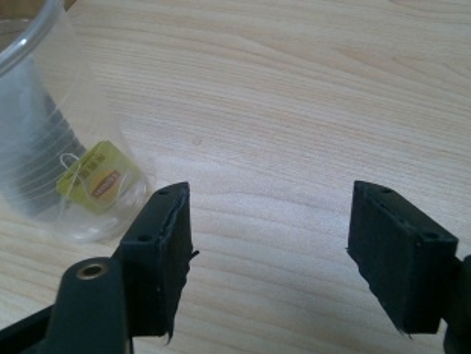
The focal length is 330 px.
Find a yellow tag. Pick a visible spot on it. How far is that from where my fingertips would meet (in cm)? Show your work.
Where the fingertips would meet: pixel (268, 201), depth: about 11.2 cm
Yellow tag: pixel (101, 177), depth: about 14.0 cm
Ahead = object depth - fingertip depth = 14.0 - 11.2 = 2.8 cm
Right of the fingertips: about -6.9 cm
Down from the fingertips: about -0.9 cm
Distance = sqrt(ahead^2 + right^2 + down^2) = sqrt(2.8^2 + (-6.9)^2 + (-0.9)^2) = 7.5 cm
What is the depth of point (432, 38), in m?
0.20
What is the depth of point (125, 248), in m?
0.07
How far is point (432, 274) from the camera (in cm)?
6.9
